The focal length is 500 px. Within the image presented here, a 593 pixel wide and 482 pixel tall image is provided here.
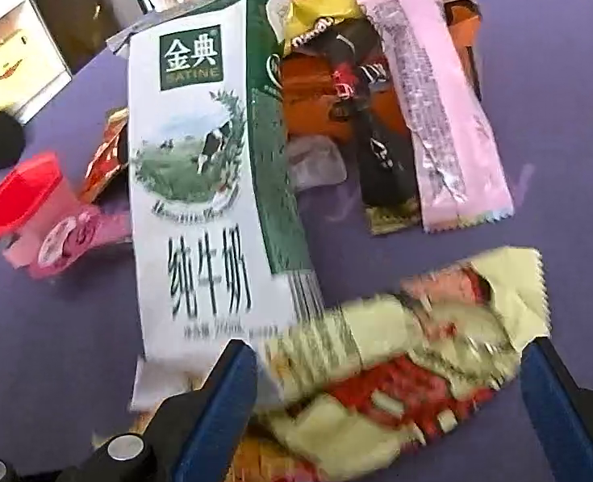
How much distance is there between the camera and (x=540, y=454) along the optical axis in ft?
0.41

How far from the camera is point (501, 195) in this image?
0.19m

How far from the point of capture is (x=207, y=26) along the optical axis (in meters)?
0.18

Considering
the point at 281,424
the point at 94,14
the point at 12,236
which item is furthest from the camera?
the point at 94,14

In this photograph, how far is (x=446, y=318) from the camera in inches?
5.82

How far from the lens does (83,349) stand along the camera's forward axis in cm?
21.3

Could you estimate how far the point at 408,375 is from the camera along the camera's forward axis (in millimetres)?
141

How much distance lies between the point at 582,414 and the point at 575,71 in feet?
0.75

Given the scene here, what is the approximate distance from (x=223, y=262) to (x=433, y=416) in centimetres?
8.4

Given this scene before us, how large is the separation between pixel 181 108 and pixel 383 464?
0.14 meters

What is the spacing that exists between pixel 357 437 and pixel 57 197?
0.709 feet

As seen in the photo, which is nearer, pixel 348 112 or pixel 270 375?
pixel 270 375

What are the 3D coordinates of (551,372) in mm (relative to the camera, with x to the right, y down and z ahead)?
(50, 27, 88)

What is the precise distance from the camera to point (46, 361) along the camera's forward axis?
21.6 cm

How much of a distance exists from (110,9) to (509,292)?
214.8 centimetres

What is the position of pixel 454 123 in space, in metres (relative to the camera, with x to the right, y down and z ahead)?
(0.061, -0.047, 0.186)

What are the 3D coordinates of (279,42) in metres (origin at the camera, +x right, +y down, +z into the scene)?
(-0.009, -0.079, 0.189)

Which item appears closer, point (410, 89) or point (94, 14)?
point (410, 89)

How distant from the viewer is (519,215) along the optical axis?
184 millimetres

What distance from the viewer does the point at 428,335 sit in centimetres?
14.5

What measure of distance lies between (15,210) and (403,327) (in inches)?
10.56

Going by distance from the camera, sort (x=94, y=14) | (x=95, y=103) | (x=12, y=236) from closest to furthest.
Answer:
(x=12, y=236) → (x=95, y=103) → (x=94, y=14)

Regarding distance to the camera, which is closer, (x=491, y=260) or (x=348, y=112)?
(x=491, y=260)
